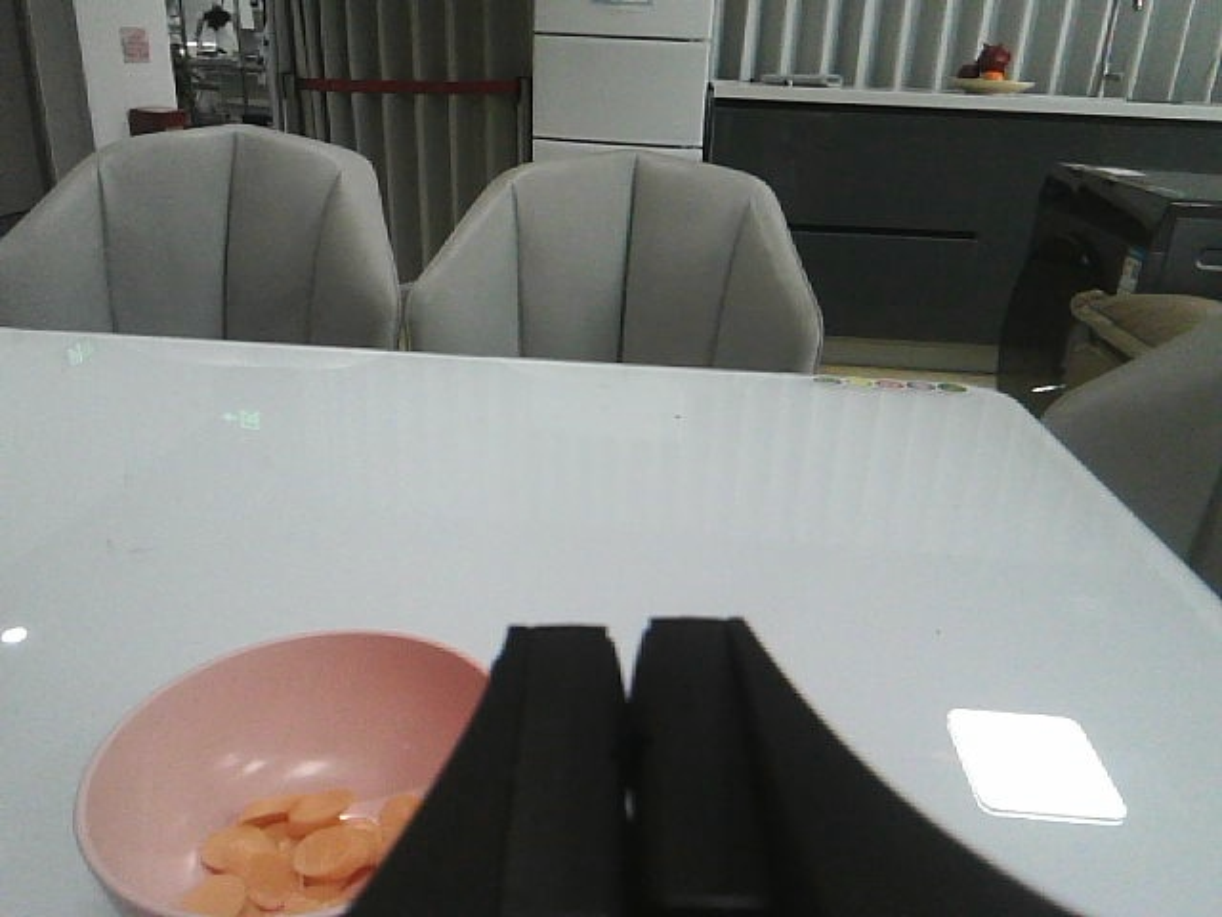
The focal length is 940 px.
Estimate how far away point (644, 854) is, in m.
0.08
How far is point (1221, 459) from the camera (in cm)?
76.5
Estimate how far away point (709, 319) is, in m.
1.15
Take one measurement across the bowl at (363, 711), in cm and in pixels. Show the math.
Actual size ~ 13.4 cm
Opposite edges: (80, 849), (458, 653)
Size in pixels = sqrt((458 - 80)**2 + (849 - 653)**2) = 426 px
